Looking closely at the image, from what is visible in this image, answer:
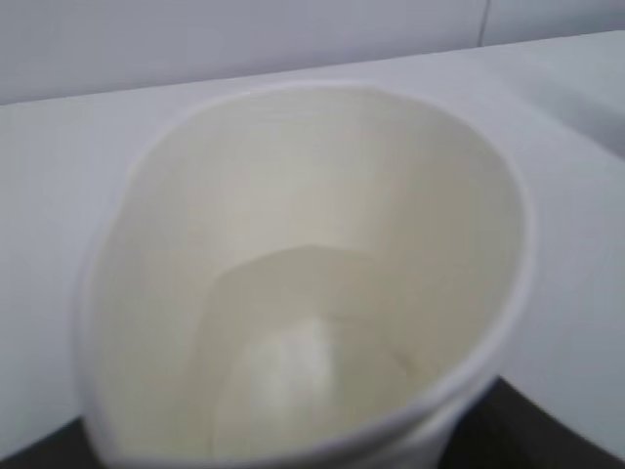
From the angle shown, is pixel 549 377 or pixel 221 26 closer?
pixel 549 377

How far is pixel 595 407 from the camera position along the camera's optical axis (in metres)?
0.150

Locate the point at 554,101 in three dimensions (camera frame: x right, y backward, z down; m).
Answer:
(0.164, -0.328, -0.080)

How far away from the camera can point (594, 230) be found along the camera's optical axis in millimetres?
220

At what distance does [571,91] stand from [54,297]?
13.53 inches

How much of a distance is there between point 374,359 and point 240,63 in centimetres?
25.4

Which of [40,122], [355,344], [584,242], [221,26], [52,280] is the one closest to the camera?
[355,344]

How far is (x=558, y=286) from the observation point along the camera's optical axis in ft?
0.626

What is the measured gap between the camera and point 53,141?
0.855 ft

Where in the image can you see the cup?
[312,265]

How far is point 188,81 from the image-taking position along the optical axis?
33.5cm

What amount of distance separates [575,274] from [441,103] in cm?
15.7

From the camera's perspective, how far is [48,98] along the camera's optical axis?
30.4cm

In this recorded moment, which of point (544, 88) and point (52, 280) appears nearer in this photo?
point (52, 280)

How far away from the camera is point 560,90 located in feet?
1.125

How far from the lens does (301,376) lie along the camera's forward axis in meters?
0.147

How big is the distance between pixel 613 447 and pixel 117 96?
304 millimetres

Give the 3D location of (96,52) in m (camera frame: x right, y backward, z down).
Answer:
(-0.134, -0.300, -0.103)
